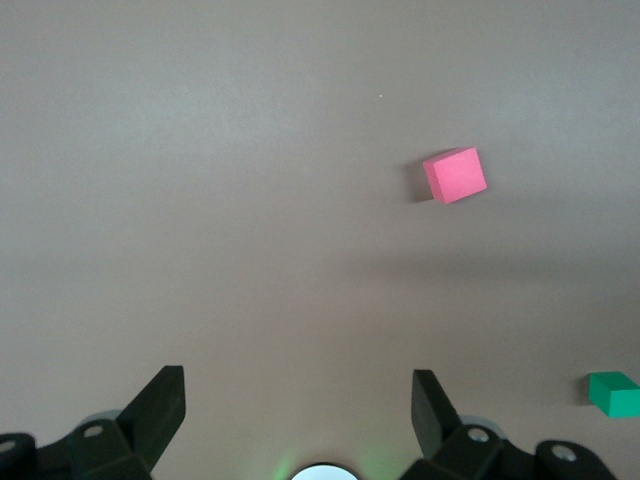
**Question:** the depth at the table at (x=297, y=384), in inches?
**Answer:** Around 26.2 in

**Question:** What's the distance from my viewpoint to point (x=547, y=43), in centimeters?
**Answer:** Around 53.4 cm

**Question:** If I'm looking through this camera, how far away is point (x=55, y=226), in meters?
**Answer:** Around 0.611 m

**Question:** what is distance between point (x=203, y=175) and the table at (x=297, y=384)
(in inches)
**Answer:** Around 15.0 in

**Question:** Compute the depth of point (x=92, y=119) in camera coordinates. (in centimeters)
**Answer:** Around 57.2 cm

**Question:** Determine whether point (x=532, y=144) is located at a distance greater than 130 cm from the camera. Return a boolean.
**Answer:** False

